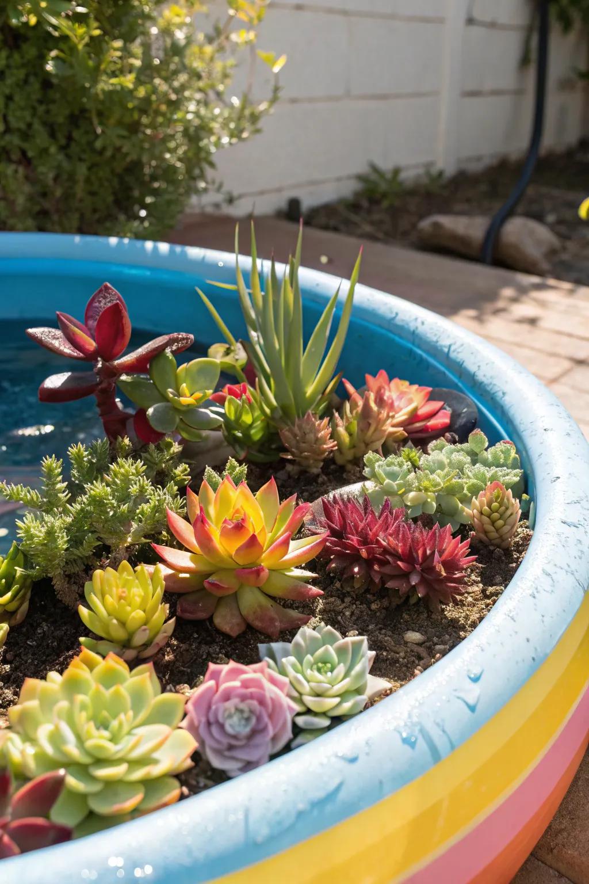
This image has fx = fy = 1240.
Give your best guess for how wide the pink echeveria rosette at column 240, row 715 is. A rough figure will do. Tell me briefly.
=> The pink echeveria rosette at column 240, row 715: about 3 in.
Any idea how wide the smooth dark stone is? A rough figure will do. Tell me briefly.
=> About 2 in, judging by the image.
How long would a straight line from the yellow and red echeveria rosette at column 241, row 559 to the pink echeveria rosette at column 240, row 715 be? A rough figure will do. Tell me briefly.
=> About 6 in.
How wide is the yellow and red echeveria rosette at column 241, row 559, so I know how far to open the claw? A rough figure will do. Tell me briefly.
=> 5 in
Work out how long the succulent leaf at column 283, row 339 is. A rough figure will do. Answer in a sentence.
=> It comes to about 7 in.
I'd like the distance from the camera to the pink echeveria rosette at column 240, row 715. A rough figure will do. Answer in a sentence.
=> The camera is 33 in from the pink echeveria rosette at column 240, row 715.
